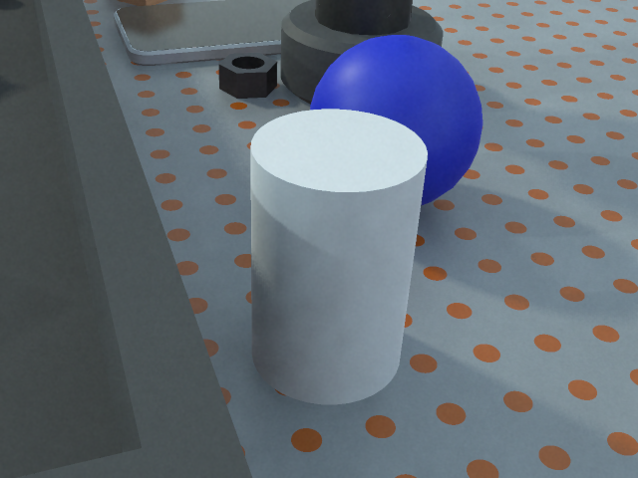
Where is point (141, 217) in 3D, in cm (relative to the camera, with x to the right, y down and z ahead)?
(-3.7, -0.4, 16.7)

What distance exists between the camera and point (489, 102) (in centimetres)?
40.6

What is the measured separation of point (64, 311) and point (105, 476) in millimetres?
149

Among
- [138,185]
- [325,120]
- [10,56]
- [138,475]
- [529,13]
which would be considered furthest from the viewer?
[529,13]

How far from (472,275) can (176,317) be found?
162mm

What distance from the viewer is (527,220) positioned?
314mm

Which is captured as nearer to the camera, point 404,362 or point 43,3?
point 404,362

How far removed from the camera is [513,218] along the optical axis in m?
0.314

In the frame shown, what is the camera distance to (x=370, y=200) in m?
0.190

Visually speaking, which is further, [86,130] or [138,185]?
[86,130]

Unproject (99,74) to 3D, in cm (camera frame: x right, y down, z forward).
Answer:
(-6.3, -4.7, 22.8)

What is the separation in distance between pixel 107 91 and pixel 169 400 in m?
0.120

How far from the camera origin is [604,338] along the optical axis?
0.257 metres

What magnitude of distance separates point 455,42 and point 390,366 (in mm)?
294

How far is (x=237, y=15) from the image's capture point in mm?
473

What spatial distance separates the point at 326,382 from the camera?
22.3 cm

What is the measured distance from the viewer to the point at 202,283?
0.891 feet
